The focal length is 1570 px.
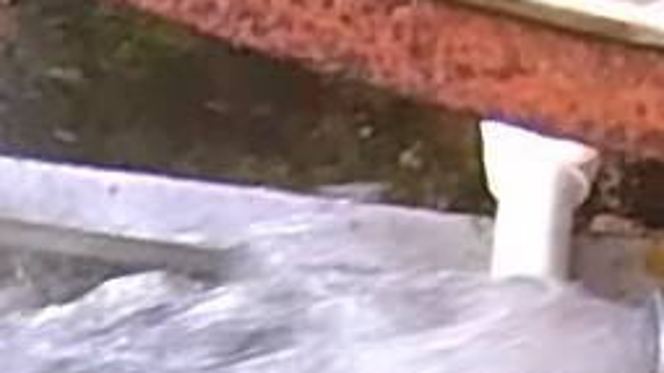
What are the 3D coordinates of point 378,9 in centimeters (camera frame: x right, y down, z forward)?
(0.8, -3.1, 27.1)

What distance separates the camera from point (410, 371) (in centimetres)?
44.4

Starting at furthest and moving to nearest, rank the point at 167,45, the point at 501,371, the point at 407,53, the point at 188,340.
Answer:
the point at 167,45
the point at 188,340
the point at 501,371
the point at 407,53

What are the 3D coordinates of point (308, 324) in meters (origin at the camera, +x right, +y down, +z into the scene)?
(-0.007, 0.042, 0.482)

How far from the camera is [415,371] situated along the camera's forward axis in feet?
1.456

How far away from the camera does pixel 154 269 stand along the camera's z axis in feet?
1.775

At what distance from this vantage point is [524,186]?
532 mm

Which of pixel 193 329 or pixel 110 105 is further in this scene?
pixel 110 105

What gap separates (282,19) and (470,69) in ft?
0.108

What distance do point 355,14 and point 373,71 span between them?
1.4 cm

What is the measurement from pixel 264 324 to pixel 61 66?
320 millimetres

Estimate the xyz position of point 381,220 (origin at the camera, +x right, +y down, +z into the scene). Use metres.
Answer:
(0.017, 0.012, 0.536)

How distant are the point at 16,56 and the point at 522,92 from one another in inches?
21.76

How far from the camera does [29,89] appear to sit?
0.775 m

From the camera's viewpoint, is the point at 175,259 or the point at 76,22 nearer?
the point at 175,259

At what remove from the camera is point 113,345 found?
1.743 feet

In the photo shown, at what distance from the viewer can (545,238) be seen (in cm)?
53.4

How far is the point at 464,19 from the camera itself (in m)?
0.270

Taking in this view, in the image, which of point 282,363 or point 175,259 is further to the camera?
point 175,259

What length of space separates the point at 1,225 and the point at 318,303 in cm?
13.3

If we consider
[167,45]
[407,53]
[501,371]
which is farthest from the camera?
[167,45]

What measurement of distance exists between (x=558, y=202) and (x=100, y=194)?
0.158 m

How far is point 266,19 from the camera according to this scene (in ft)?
0.876
